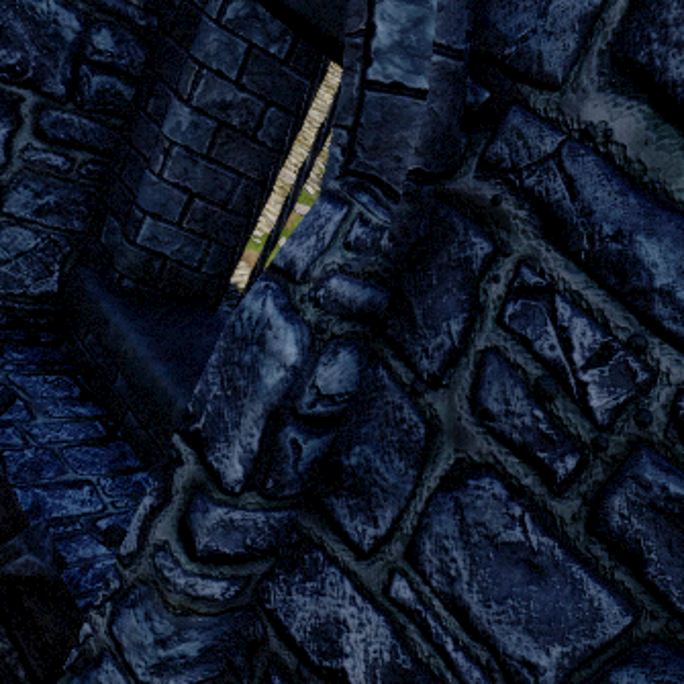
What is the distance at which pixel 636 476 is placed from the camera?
1.32 metres

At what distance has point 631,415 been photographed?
133 cm

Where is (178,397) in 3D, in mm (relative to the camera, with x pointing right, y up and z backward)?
(-884, -331, -3820)

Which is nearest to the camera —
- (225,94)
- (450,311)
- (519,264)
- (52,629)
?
(519,264)

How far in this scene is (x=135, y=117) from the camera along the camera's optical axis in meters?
4.48

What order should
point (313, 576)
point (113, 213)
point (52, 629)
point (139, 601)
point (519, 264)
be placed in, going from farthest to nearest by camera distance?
point (113, 213) > point (52, 629) > point (139, 601) > point (313, 576) > point (519, 264)

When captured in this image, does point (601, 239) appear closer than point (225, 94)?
Yes

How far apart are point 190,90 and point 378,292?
2730mm

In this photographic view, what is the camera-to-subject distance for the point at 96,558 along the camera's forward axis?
3.62 metres

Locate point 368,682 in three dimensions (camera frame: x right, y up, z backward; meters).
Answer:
(0.08, -0.99, -1.80)

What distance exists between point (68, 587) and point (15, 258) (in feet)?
7.49

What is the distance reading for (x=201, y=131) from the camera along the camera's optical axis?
413cm

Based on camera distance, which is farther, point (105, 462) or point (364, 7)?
point (105, 462)

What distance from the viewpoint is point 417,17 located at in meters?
1.64

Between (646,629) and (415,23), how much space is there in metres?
1.50

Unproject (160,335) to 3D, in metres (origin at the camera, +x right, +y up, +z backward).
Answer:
(-1.07, 0.01, -4.22)

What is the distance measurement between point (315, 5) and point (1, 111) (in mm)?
1952

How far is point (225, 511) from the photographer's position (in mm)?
1882

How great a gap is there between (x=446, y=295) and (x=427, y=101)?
1.49ft

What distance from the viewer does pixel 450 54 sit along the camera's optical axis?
163 cm

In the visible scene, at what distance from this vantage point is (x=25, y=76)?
411 cm

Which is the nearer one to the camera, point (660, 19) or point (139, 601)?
point (660, 19)

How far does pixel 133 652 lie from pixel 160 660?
11 cm
